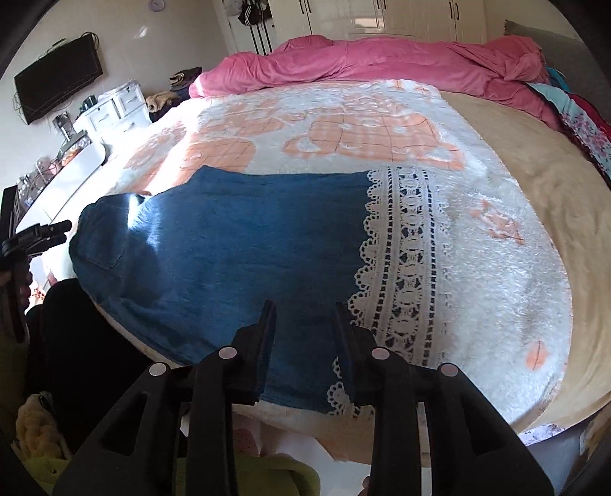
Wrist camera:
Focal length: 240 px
### Give the pixel coordinates of a white fleecy blanket.
[497, 244]

### how far the spot at pixel [141, 219] from the spot at pixel [130, 130]
Answer in a sentence.
A string stretched from the spot at pixel [141, 219] to the spot at pixel [130, 130] would measure 167.3 centimeters.

### Which is nearer in depth, the spot at pixel [442, 191] or the spot at pixel [372, 376]? Answer in a sentence.
Depth-wise, of the spot at pixel [442, 191] and the spot at pixel [372, 376], the nearer is the spot at pixel [372, 376].

### The crumpled pink duvet @ [382, 61] is less than 26 centimeters from camera, true? Yes or no?
no

